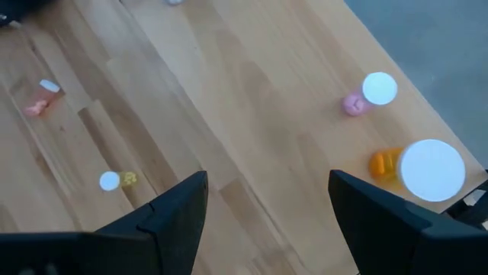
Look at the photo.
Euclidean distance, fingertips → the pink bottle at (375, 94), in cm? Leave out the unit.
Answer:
13.1
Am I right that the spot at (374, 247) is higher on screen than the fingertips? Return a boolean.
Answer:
false
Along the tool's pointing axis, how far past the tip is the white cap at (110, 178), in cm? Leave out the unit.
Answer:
21.0
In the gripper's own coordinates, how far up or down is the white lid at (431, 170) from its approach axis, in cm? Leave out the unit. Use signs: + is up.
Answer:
-3.0
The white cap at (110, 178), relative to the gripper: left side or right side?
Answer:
left
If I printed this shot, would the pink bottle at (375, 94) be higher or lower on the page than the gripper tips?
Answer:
higher
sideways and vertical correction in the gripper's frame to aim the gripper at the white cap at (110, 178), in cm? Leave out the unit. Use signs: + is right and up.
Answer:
(-20.7, -12.0)
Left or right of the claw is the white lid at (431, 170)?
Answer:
right
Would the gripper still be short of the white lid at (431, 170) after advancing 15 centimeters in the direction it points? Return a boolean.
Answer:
false
